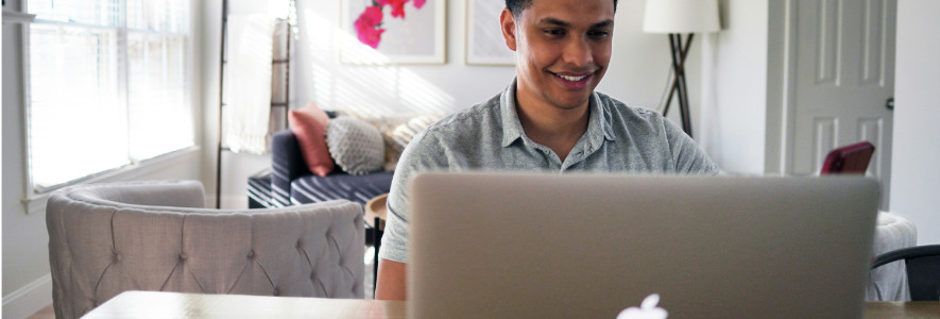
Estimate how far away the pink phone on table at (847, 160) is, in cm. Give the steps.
Edge pixels: (820, 175), (875, 146)
Actual size ≈ 17.3 cm
Size in pixels = √((875 − 820)² + (175 − 146)²) = 62 px
Focal length ≈ 890 px
Distance = focal length × actual size / size in pixels = 890 × 17.3 / 62 = 248.3 cm
